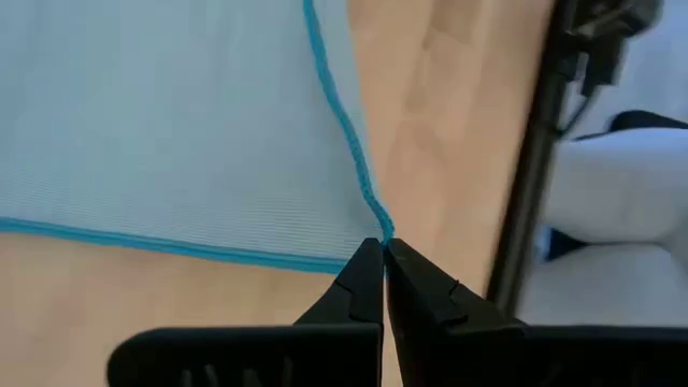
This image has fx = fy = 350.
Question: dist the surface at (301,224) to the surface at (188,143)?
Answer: 7.4 cm

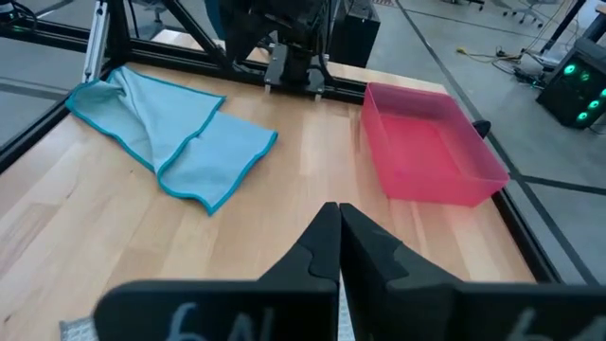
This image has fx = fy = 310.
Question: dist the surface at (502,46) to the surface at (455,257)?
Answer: 487.5 cm

